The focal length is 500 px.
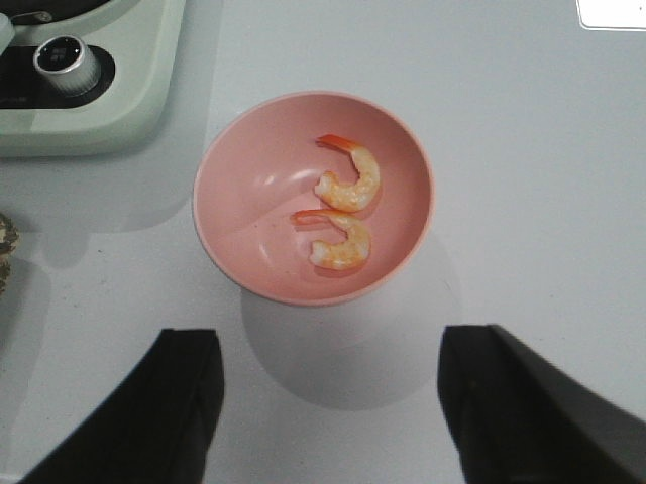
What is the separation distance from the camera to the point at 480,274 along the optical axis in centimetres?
31.2

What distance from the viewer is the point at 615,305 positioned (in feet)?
0.981

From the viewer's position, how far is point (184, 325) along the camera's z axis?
310mm

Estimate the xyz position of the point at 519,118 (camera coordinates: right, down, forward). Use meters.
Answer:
(0.143, -0.080, 0.359)

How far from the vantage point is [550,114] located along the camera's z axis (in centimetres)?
35.9

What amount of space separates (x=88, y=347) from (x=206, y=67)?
0.744 feet

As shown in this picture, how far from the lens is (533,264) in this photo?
31.3cm

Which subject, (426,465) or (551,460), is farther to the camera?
(426,465)

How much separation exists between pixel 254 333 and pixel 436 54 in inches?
9.95

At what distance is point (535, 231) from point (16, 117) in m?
0.333

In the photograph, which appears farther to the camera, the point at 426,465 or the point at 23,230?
the point at 23,230

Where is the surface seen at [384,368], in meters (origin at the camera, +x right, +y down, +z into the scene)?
(0.037, 0.081, 0.292)

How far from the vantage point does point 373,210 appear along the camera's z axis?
1.045ft

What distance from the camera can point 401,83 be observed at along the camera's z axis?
0.379 metres

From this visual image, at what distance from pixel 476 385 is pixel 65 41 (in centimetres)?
31.5

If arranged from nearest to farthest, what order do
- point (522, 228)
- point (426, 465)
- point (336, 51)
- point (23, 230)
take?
point (426, 465) → point (522, 228) → point (23, 230) → point (336, 51)

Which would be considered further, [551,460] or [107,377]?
[107,377]

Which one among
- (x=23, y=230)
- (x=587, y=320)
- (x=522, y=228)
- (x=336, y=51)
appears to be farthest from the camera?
(x=336, y=51)

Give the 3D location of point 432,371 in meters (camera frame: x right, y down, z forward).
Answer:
(0.065, 0.082, 0.289)

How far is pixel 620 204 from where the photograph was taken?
0.327 m

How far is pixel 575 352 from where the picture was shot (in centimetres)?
28.9

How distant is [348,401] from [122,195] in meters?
0.209

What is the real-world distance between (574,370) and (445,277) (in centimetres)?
8.7
